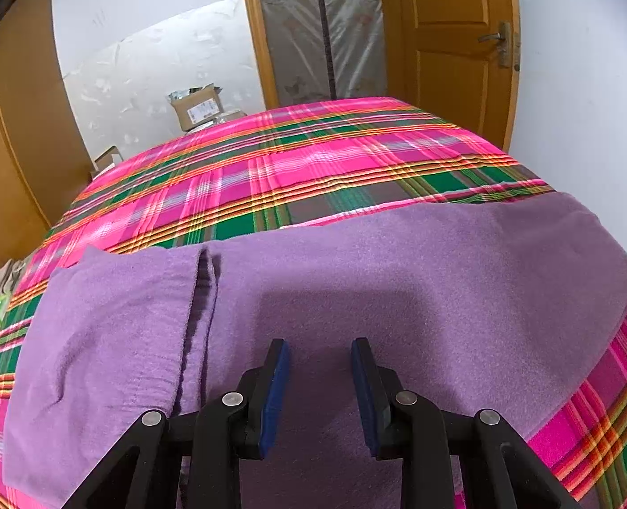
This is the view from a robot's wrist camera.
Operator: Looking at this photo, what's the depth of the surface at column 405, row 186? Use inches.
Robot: The surface at column 405, row 186 sits about 9.5 inches away.
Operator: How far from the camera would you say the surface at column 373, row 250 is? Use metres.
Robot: Roughly 0.160 metres from the viewpoint.
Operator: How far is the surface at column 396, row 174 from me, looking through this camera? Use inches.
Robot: Somewhere near 10.2 inches.
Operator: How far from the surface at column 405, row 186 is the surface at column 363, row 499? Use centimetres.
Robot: My estimate is 24.0 centimetres.
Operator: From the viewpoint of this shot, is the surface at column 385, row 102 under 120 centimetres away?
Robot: Yes.
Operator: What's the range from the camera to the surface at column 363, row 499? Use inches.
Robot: 2.8 inches from the camera.
